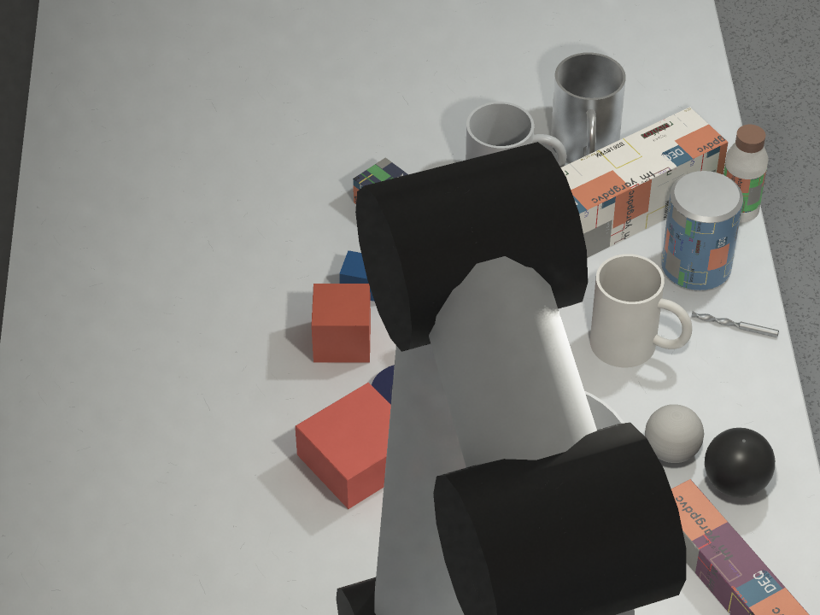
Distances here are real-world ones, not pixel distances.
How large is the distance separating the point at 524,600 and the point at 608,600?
0.175ft

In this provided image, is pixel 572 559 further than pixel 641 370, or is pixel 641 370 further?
pixel 641 370

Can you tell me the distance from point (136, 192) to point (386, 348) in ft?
1.169

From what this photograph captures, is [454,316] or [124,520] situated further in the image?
[124,520]

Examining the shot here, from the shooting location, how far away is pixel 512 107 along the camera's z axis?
2198 mm

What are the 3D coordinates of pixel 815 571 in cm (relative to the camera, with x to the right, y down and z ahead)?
(37.7, 24.5, 190.6)

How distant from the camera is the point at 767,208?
330.7cm

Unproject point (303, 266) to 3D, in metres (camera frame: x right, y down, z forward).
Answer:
(-0.112, -0.044, 2.166)

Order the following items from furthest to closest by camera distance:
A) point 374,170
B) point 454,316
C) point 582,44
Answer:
point 582,44 > point 374,170 > point 454,316

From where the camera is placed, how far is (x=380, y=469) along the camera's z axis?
6.386ft

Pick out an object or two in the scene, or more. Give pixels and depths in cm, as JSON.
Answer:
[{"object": "ball", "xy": [740, 462], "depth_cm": 191.6}]

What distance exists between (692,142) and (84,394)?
2.266 ft

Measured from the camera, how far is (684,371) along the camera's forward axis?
2068 millimetres

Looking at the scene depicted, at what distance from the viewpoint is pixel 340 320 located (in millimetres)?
2039

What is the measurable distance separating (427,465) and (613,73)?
92.7cm

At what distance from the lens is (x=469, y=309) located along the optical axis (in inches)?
47.34

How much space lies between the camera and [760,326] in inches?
82.56

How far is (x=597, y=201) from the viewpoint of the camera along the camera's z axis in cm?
212.1
